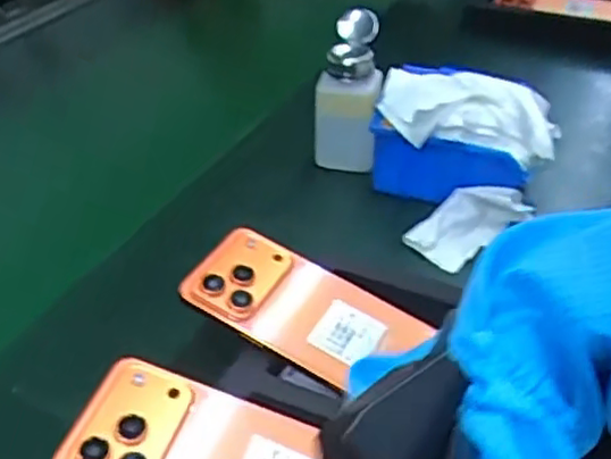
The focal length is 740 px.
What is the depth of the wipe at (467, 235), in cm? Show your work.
Edge pixels: (424, 258), (516, 189)
Real size ≈ 9.0 cm
Size in the image = sqrt((516 - 424)^2 + (258 - 189)^2) = 115 px
Depth = focal length * real size / size in the image = 740 * 9.0 / 115 = 57.9 cm
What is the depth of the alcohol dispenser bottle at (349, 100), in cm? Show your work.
Edge pixels: (358, 7), (340, 171)
Real size ≈ 14.3 cm
Size in the image = sqrt((358 - 340)^2 + (171 - 7)^2) = 165 px
Depth = focal length * real size / size in the image = 740 * 14.3 / 165 = 64.1 cm
